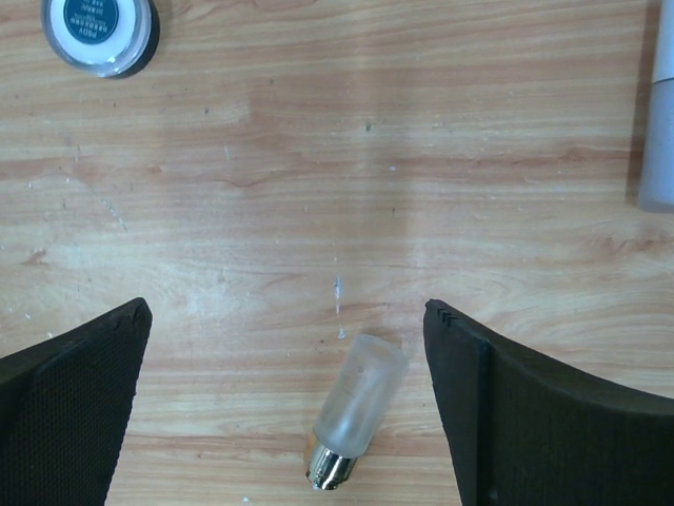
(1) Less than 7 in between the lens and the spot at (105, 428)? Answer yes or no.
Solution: yes
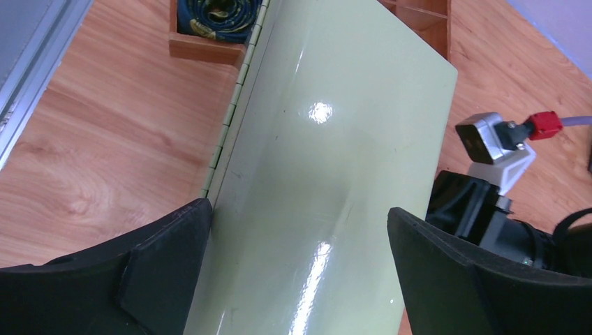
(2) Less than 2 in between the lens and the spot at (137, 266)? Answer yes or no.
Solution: no
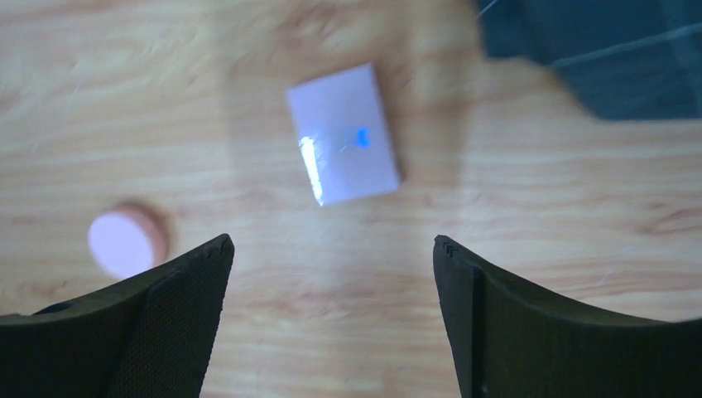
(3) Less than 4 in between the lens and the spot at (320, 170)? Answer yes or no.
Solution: no
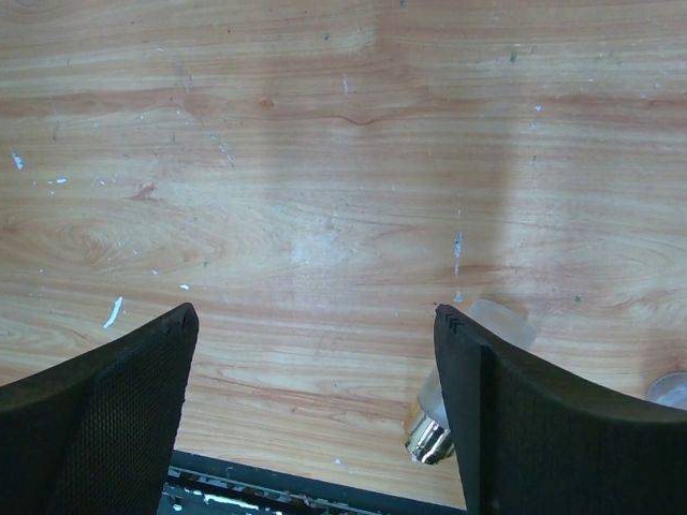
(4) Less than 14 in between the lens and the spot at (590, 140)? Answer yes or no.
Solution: yes
